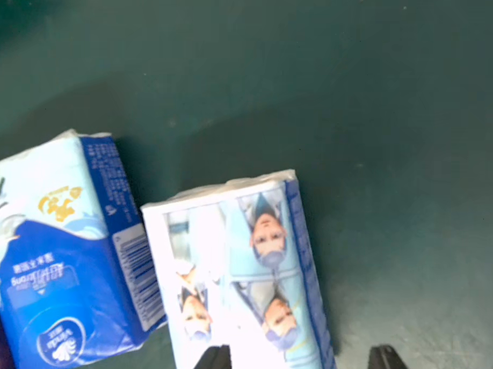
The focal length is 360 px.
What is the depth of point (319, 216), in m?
0.141
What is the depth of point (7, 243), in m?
0.129
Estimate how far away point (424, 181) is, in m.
0.135
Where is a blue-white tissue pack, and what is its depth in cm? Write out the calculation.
Location: (51, 212)
Endpoints: (30, 149), (100, 358)
Size in the image = √((100 - 30)² + (358 - 149)²) = 220 px
Actual size ≈ 7.3 cm
Distance from the camera = focal length · actual size / size in the image = 360 · 7.3 / 220 = 11.9 cm
